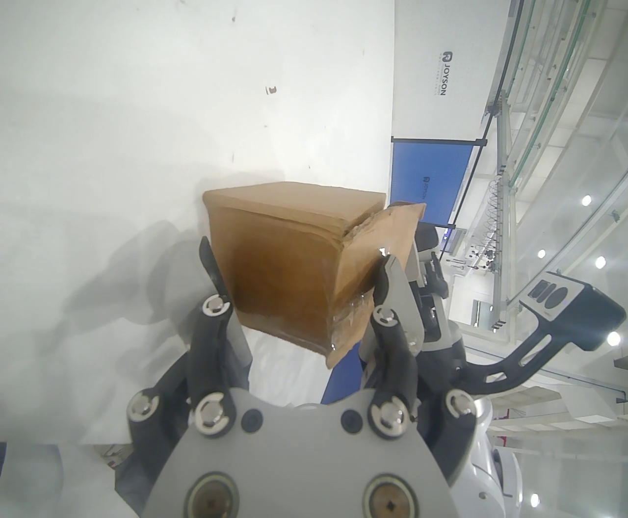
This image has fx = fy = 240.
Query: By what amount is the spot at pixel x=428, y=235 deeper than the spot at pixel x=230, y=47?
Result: 13 centimeters.
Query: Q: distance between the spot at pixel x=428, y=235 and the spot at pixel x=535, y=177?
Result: 689 centimeters.
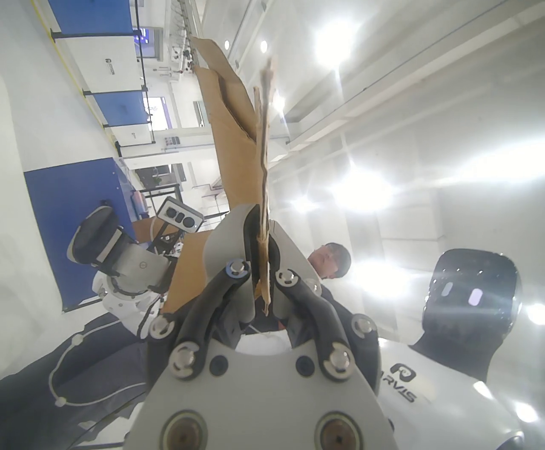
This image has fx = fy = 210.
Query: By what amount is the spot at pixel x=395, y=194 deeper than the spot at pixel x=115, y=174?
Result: 370 centimeters.
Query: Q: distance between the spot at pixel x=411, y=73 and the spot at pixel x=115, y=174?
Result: 479 centimeters.
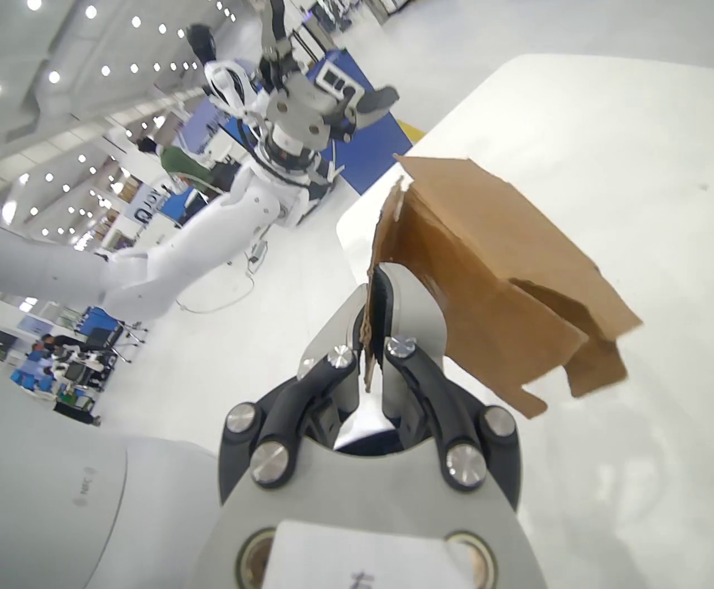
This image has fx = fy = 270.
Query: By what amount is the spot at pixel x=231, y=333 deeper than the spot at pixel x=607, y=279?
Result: 184 centimeters.
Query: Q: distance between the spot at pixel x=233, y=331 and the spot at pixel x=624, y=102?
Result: 239 centimeters.
